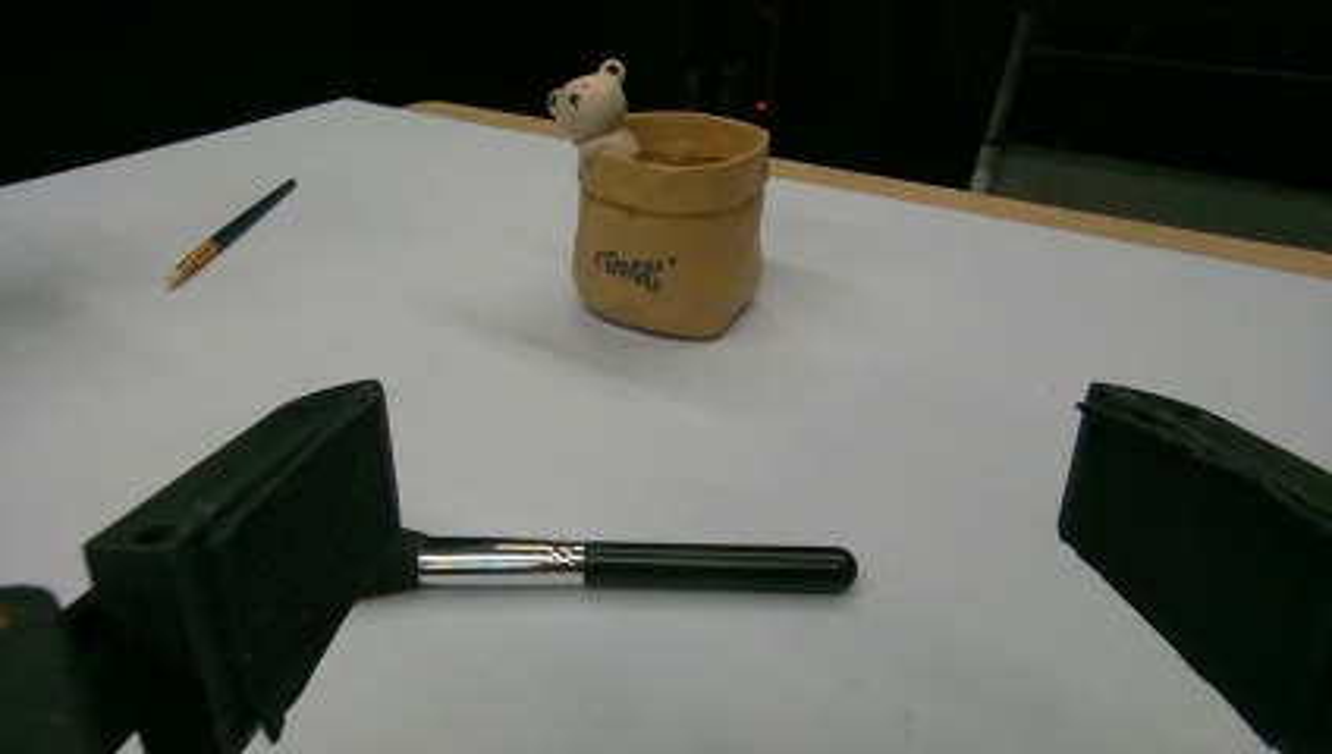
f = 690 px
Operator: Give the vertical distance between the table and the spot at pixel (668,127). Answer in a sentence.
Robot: The spot at pixel (668,127) is 7.2 cm above the table.
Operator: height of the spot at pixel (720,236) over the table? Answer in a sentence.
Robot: The spot at pixel (720,236) is 4.7 cm above the table.
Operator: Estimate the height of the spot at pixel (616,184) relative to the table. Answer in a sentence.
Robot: Measured up from the table, the spot at pixel (616,184) is at 6.7 cm.
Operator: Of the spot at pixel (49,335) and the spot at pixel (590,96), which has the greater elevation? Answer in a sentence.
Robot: Of the spot at pixel (49,335) and the spot at pixel (590,96), the spot at pixel (590,96) is higher.
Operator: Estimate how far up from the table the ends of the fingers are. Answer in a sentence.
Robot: To bring its tips level with the table, the hand must descend 8.7 cm.
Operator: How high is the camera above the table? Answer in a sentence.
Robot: The lens's height over the table is 15.7 cm.
